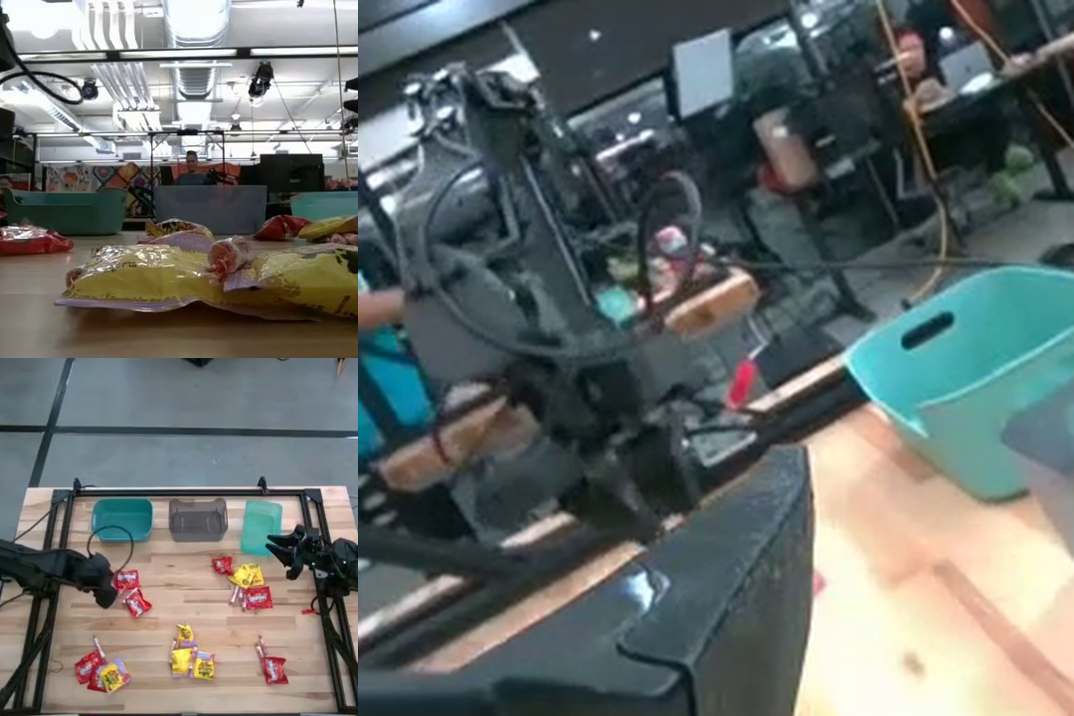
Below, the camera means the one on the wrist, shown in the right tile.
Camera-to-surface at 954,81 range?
3.95 m
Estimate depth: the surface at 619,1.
3.92 m
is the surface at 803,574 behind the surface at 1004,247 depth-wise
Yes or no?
no
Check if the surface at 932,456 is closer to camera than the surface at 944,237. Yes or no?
yes
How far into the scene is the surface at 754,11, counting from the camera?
3.91 m
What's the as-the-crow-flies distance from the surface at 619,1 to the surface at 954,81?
1.50 m
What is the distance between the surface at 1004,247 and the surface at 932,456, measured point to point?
3.40 m
